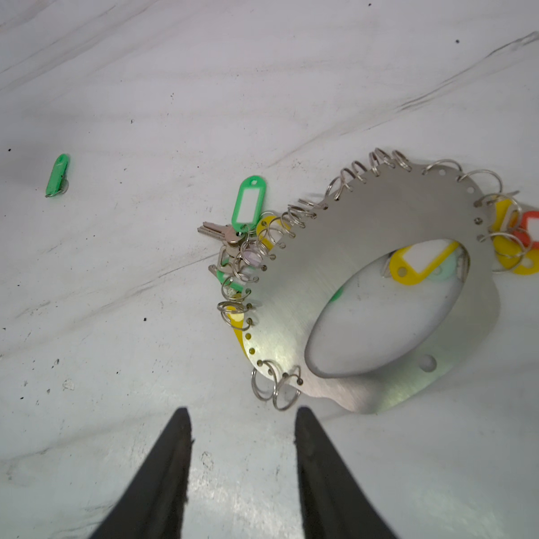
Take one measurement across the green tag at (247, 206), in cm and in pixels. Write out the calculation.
True span ≈ 4.8 cm
Edge pixels: (242, 233), (255, 175)
Span in pixels = √((255 − 242)² + (233 − 175)²) = 59 px
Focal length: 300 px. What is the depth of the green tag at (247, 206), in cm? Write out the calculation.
Distance = focal length × true span / span in pixels = 300 × 4.8 / 59 = 24.4 cm
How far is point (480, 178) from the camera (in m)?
0.195
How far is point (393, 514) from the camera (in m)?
0.166
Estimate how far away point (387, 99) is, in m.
0.229
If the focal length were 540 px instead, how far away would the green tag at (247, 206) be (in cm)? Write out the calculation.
Distance = focal length × true span / span in pixels = 540 × 4.8 / 59 = 43.9 cm
